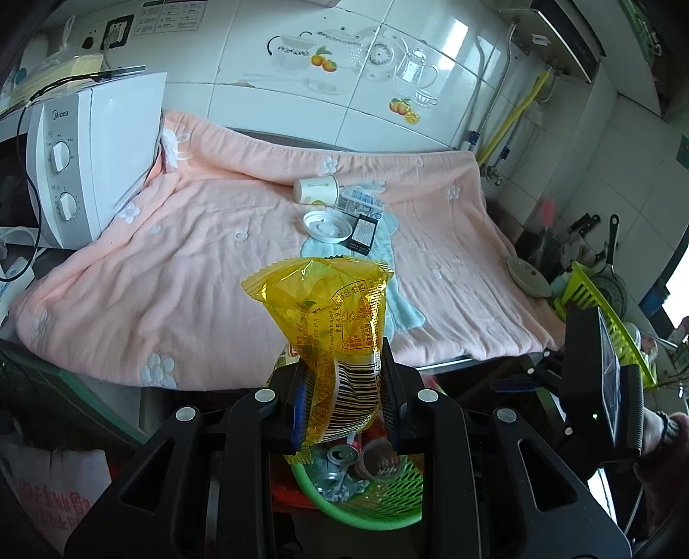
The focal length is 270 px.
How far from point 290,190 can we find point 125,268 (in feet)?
1.346

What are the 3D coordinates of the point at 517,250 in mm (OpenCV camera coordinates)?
(592, -93, 785)

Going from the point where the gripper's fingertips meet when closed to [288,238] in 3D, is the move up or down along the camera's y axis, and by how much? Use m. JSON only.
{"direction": "up", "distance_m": 0.104}

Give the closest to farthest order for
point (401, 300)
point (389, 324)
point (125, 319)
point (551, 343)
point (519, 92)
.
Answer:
point (125, 319) < point (389, 324) < point (401, 300) < point (551, 343) < point (519, 92)

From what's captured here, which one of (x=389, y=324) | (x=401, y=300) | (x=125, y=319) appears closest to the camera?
(x=125, y=319)

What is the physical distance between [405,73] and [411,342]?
62.0 centimetres

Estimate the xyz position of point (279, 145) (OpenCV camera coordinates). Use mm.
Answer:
(-157, -308, 550)

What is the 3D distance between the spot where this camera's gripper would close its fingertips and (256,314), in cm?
21.3

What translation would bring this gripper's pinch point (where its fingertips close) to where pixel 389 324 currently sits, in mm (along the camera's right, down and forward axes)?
(62, 33, 249)

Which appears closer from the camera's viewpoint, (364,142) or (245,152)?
(245,152)

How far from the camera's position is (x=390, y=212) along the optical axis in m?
0.692

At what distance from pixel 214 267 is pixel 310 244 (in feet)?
0.584

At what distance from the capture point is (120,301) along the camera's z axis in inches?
9.37

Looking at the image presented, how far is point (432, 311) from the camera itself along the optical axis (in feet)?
1.429

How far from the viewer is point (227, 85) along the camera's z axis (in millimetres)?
434

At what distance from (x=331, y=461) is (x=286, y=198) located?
0.535 m

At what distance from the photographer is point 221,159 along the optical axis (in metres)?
0.495

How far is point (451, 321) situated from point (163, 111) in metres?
0.742

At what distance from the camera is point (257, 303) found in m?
0.326

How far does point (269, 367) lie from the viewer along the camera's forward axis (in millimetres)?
258

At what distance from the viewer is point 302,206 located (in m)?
0.555

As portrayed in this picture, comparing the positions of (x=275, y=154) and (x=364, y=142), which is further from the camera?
(x=364, y=142)

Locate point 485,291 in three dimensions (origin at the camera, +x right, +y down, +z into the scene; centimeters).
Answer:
(31.7, 3.2, 55.2)

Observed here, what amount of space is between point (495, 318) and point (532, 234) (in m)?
0.482

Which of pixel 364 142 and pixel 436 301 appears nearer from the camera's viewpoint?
pixel 436 301

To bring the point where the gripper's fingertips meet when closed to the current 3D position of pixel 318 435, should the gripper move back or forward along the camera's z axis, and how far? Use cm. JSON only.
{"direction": "back", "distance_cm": 4.2}

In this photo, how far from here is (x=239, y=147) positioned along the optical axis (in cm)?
50.5
